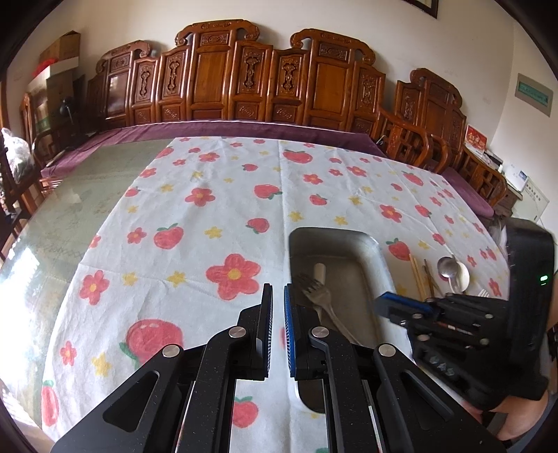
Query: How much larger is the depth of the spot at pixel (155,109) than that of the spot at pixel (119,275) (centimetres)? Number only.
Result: 77.7
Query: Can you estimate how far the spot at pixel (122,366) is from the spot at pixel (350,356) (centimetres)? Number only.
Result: 24.4
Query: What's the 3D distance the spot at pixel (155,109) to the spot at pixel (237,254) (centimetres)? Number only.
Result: 132.0
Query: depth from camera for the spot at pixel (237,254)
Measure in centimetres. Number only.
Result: 29.2
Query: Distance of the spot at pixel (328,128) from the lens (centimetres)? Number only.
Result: 114.6
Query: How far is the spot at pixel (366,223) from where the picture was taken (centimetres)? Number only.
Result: 37.4
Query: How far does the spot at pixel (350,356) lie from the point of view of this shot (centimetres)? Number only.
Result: 6.1
